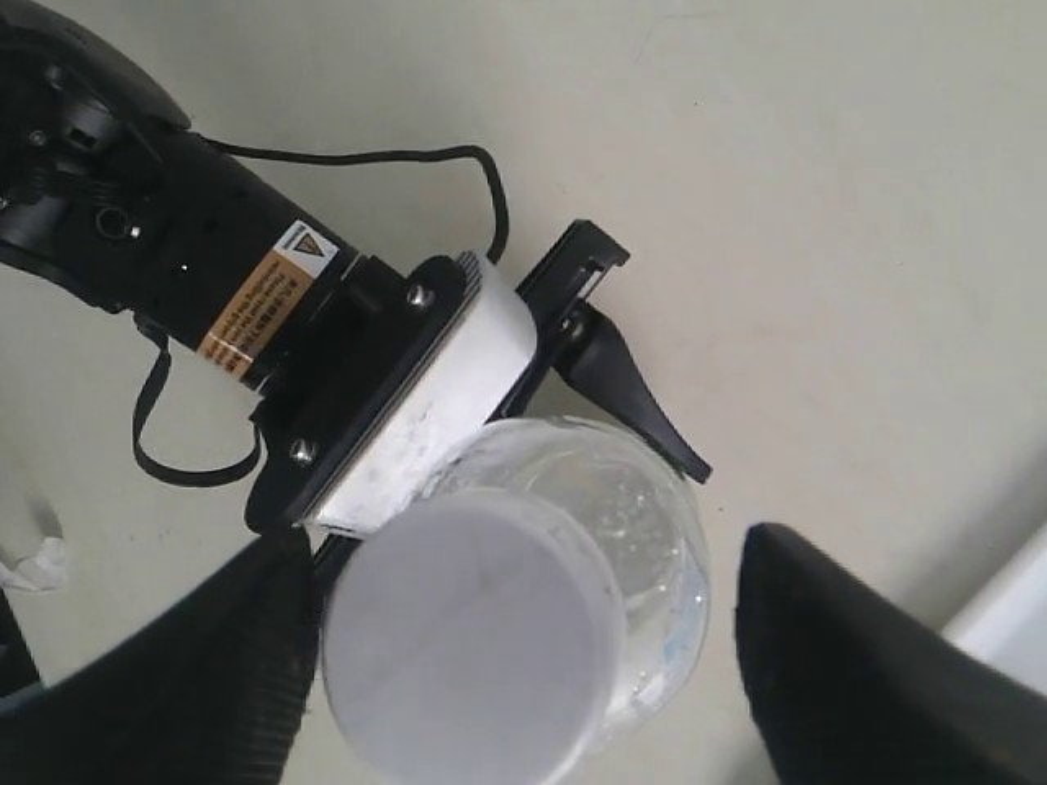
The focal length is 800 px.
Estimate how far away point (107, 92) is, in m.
0.221
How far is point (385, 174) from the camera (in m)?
0.373
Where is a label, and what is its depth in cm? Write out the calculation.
Pixel: (278, 285)
Edge pixels: (216, 364), (318, 232)
Span in pixels = sqrt((318 - 216)^2 + (364 - 232)^2) = 167 px
Real span: about 5.2 cm
Distance from the camera = focal length * real span / span in pixels = 800 * 5.2 / 167 = 24.9 cm
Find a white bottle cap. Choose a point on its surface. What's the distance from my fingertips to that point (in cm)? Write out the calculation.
Where the fingertips would meet: pixel (531, 587), depth: about 12.0 cm
White bottle cap: pixel (475, 625), depth: about 10.4 cm
Ahead = object depth - fingertip depth = 10.4 - 12.0 = -1.6 cm
Right of the fingertips: about -0.7 cm
Down from the fingertips: about 0.0 cm
Total distance = sqrt(ahead^2 + right^2 + down^2) = sqrt((-1.6)^2 + (-0.7)^2 + 0.0^2) = 1.7 cm
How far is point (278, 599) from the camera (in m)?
0.102
